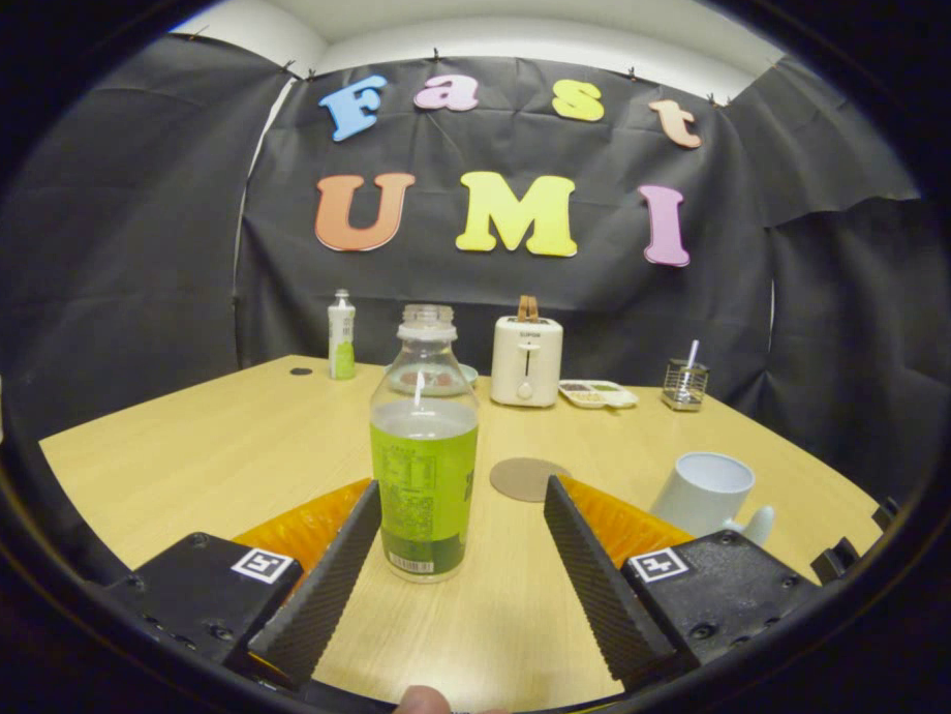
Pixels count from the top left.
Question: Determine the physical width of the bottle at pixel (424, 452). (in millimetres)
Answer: I'd estimate 53 mm.

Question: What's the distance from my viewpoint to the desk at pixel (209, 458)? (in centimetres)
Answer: About 26.4 cm from the camera.

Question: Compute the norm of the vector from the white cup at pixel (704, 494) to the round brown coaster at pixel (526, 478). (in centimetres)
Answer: Roughly 20.5 cm.

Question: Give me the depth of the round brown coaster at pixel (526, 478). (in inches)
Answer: Roughly 13.2 in.

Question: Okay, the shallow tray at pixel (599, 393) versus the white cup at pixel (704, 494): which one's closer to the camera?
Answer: The white cup, by the look of it.

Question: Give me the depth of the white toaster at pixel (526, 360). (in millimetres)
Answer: Close to 566 mm.

